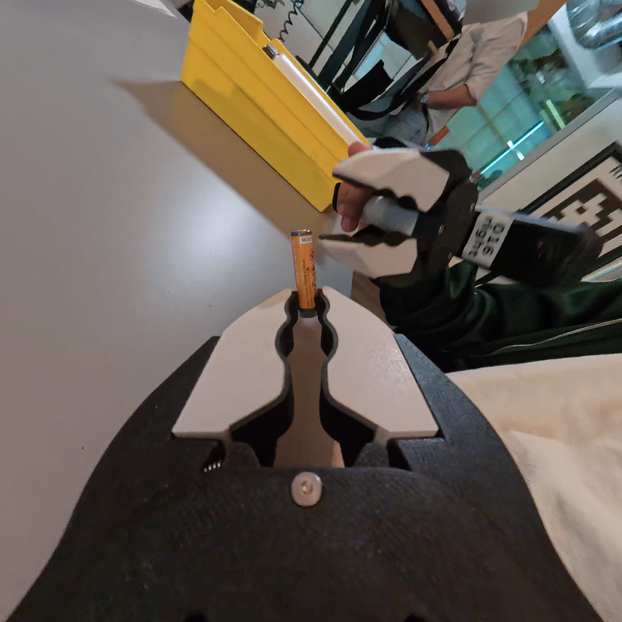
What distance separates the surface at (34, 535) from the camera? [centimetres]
9.5 centimeters.

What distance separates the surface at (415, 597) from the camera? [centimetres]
3.8 centimeters.

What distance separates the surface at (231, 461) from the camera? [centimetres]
5.7 centimeters.

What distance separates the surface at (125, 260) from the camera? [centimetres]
17.4 centimeters.

